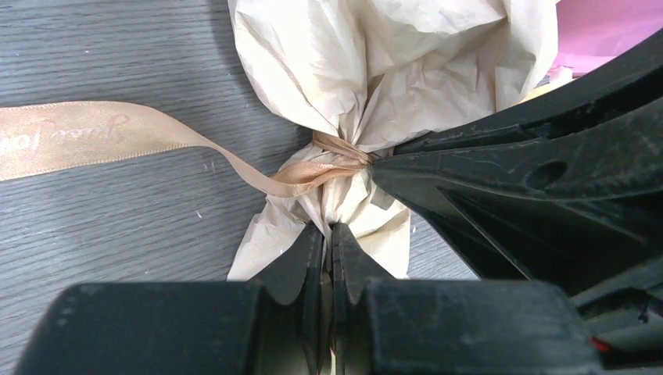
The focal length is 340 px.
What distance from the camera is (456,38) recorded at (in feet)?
0.38

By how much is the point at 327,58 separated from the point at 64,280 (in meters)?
0.14

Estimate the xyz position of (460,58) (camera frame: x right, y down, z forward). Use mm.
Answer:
(49, -49, 127)

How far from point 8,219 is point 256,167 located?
0.09 m

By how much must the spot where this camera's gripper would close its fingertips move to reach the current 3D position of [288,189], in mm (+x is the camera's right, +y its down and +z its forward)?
(-13, -18, -19)

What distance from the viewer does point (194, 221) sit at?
0.15m

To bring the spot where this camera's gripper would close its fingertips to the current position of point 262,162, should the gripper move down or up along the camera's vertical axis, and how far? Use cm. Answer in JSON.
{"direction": "up", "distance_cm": 3.0}

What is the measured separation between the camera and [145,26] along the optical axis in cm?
13.3

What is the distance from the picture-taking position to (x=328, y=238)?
12.7 centimetres

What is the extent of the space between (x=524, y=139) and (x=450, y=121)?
38mm

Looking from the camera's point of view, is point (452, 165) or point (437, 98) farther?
point (437, 98)

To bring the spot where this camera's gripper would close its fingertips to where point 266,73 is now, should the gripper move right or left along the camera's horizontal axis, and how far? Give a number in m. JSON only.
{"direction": "left", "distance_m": 0.021}

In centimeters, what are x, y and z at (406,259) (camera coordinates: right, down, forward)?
(3.8, 3.6, 16.9)

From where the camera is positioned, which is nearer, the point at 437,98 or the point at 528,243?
the point at 528,243

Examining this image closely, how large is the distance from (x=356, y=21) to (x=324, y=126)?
0.04 meters

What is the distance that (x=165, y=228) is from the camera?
0.15 metres

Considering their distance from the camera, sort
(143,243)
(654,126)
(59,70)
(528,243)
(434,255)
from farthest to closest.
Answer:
(434,255)
(143,243)
(59,70)
(528,243)
(654,126)

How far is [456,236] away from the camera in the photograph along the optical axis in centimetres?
12.7

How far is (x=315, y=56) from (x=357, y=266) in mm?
74

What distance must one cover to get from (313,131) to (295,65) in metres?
0.04

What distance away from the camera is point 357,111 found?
0.447 feet

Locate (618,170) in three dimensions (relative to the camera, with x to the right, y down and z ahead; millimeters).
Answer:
(52, -3, 61)

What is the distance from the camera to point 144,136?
0.452 ft

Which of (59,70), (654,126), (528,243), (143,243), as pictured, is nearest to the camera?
(654,126)

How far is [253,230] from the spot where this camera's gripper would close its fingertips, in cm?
3.4

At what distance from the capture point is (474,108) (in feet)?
0.43

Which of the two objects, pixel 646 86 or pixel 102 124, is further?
pixel 102 124
